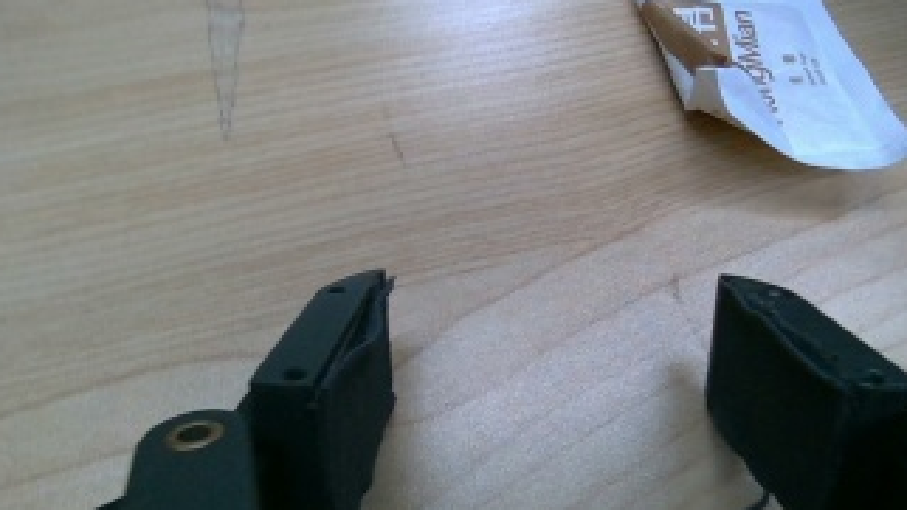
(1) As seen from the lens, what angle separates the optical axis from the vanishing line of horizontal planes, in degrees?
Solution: 59
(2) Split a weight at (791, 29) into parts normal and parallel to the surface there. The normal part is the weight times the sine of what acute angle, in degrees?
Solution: 88
